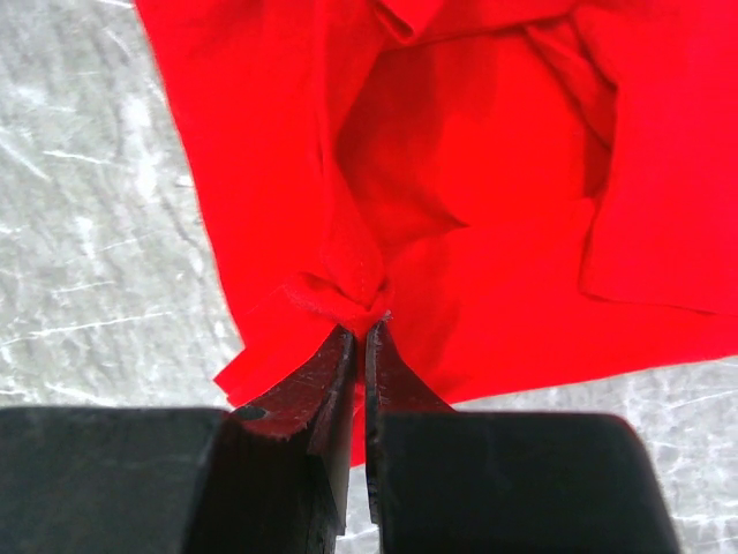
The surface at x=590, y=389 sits 25 cm from the camera.
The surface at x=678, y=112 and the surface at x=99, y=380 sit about 33 cm from each other.
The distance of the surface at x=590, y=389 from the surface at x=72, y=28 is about 32 cm.
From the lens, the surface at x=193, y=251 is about 24 cm away.
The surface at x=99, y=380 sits 27 cm from the camera.
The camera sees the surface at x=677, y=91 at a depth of 18 cm.
